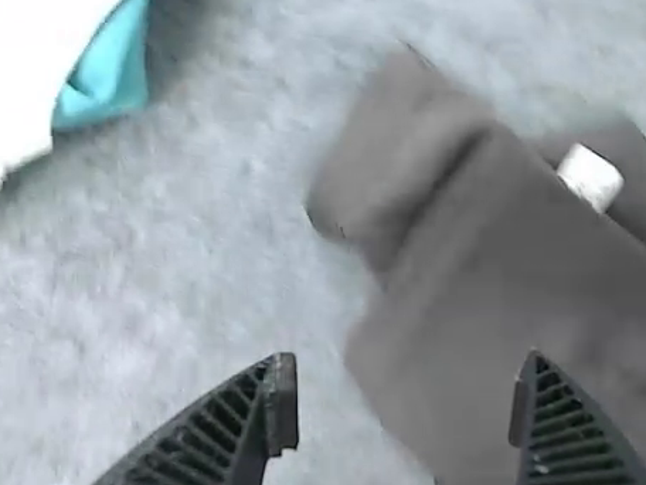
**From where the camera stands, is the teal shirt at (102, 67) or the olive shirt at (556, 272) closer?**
The teal shirt, I think.

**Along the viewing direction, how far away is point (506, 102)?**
Its depth is about 22.0 centimetres.

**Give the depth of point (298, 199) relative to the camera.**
22.1 centimetres from the camera.

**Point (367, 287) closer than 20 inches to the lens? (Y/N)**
Y

